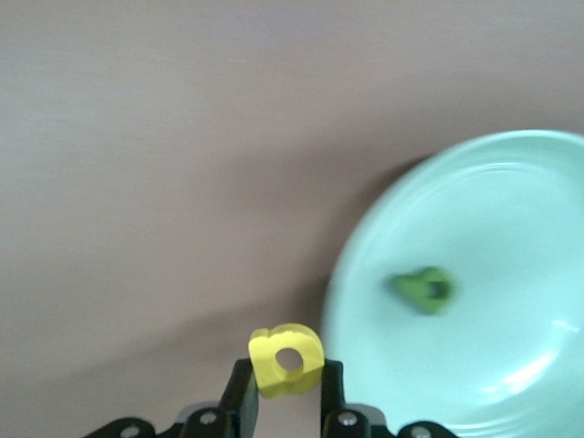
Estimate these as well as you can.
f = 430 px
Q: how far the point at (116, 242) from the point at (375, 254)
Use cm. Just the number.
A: 12.9
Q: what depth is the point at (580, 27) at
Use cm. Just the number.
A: 21.9
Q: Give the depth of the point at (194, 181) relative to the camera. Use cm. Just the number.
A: 21.6
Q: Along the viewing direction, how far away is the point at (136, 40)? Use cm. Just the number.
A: 20.3
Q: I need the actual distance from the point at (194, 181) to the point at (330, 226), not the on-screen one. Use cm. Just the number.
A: 7.2
